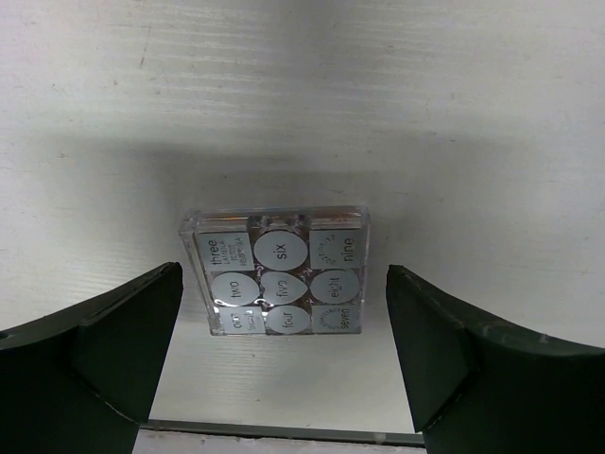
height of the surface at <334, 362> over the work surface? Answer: Its height is 0 mm.
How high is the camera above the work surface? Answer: It's 116 mm up.
